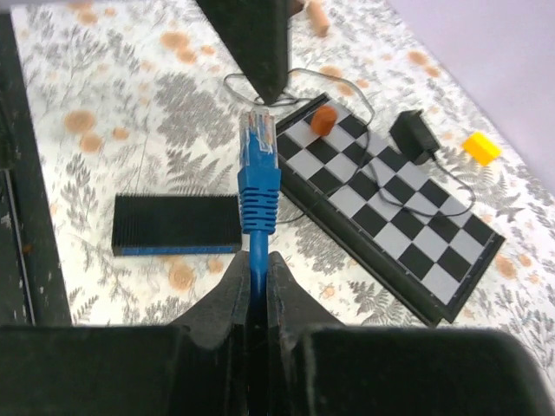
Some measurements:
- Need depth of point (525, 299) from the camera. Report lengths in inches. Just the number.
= 19.6
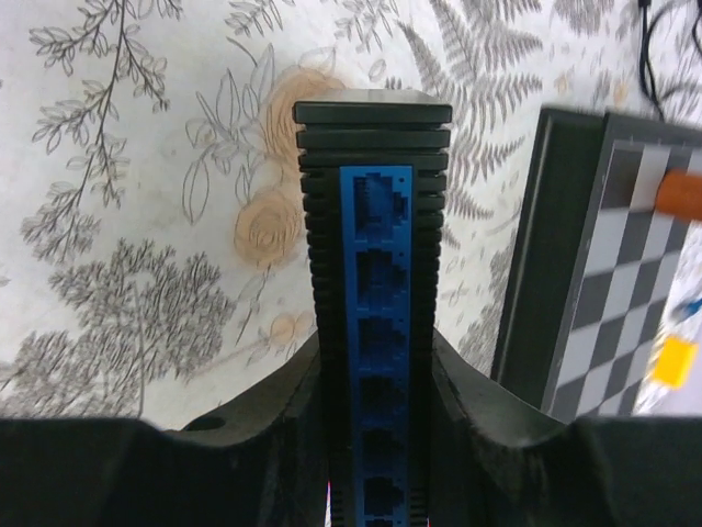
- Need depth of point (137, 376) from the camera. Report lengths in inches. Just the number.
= 6.5
